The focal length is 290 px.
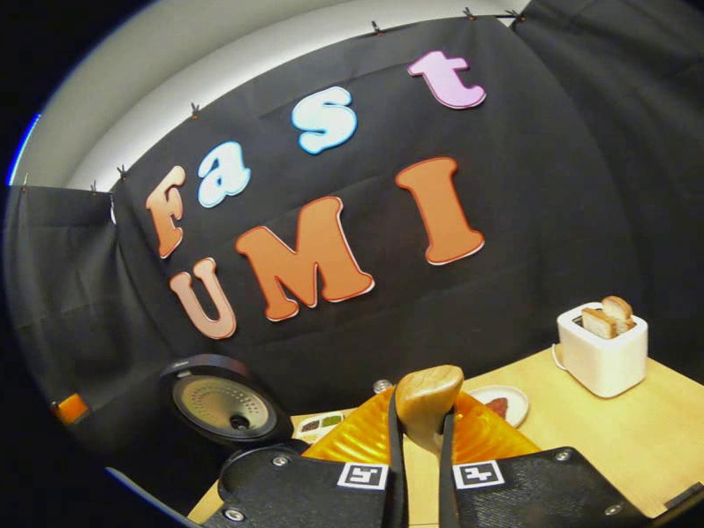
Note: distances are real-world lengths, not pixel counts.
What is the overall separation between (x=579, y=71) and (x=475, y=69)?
32.6 cm

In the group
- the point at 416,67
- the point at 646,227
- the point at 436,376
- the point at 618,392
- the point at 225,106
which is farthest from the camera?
the point at 225,106

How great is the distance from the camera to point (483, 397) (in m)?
0.524

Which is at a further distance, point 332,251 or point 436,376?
point 332,251

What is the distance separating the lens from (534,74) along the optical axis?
0.545 meters

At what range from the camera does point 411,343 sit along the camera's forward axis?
0.728 m

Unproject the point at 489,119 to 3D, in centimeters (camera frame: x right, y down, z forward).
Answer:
(35.1, -45.5, 61.1)

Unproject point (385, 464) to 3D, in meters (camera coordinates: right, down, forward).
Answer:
(0.005, 0.072, 0.068)

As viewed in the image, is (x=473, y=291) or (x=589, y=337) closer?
(x=589, y=337)

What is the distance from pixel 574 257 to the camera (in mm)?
591

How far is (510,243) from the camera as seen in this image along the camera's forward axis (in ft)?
2.088

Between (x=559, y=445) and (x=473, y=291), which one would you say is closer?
(x=559, y=445)

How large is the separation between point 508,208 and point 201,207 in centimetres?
93.9

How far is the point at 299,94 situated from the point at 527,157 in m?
0.717

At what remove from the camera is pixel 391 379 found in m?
0.756

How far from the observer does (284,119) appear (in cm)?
74.9

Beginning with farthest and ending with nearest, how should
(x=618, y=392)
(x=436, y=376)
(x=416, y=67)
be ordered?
(x=416, y=67) > (x=618, y=392) > (x=436, y=376)

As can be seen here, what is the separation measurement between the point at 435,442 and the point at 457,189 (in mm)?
674

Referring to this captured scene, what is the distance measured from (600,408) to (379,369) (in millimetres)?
587

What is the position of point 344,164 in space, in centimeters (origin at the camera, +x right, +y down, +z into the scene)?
(-2.9, -29.8, 71.7)

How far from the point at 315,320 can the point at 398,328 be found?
0.768ft

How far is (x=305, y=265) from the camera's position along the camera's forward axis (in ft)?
2.518

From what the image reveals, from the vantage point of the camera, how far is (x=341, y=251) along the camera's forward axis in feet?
2.426
